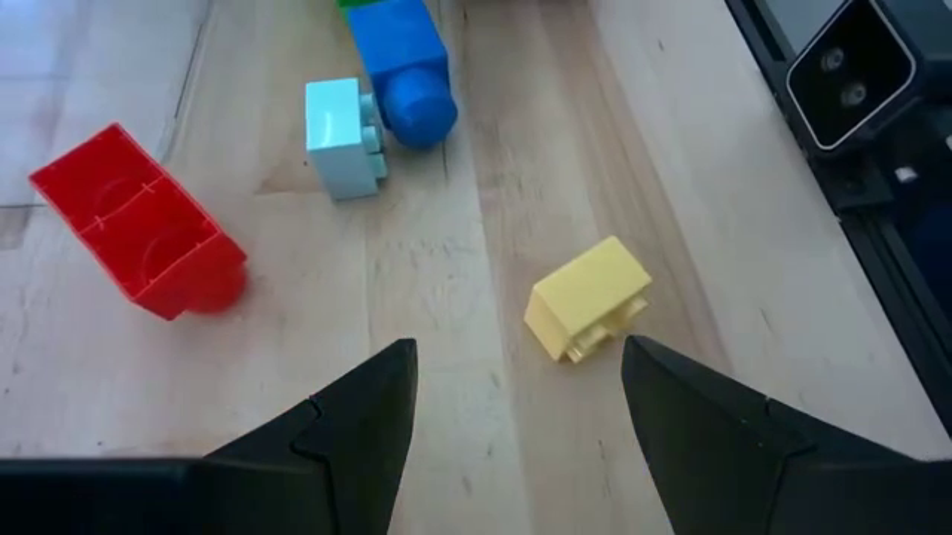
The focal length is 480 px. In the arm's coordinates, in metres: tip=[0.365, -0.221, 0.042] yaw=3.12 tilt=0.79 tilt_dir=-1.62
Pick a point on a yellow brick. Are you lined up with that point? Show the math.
Yellow brick: pixel (586, 302)
Spot straight below the gripper: (506, 400)
Gap right in the image ≈ 0.022 m
Gap up in the image ≈ 0.022 m
Image right, in the arm's axes = (cos(yaw), sin(yaw)) = (cos(3.12), sin(3.12)) = (-1.000, 0.022)
Image up, in the arm's axes = (-sin(yaw), cos(yaw)) = (-0.022, -1.000)
Move = gap right × image right + gap up × image up = 0.022 × (-1.000, 0.022) + 0.022 × (-0.022, -1.000) = (-0.022, -0.022) m
Goal = tip + move = (0.365, -0.221) + (-0.022, -0.022) = (0.343, -0.243) m
Distance to move = √((-0.022)² + (-0.022)²) = 0.031 m
Lined up (within 0.02 m)? 0.031 ≥ 0.02, so no
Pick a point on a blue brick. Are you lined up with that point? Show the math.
Blue brick: pixel (397, 39)
Spot straight below the gripper: (506, 400)
Gap right in the image ≈ -0.041 m
Gap up in the image ≈ 0.132 m
Image right, in the arm's axes = (cos(yaw), sin(yaw)) = (cos(3.12), sin(3.12)) = (-1.000, 0.022)
Image up, in the arm's axes = (-sin(yaw), cos(yaw)) = (-0.022, -1.000)
Move = gap right × image right + gap up × image up = -0.041 × (-1.000, 0.022) + 0.132 × (-0.022, -1.000) = (0.038, -0.133) m
Goal = tip + move = (0.365, -0.221) + (0.038, -0.133) = (0.403, -0.354) m
Distance to move = √(0.038² + (-0.133)²) = 0.138 m
Lined up (within 0.02 m)? 0.138 ≥ 0.02, so no
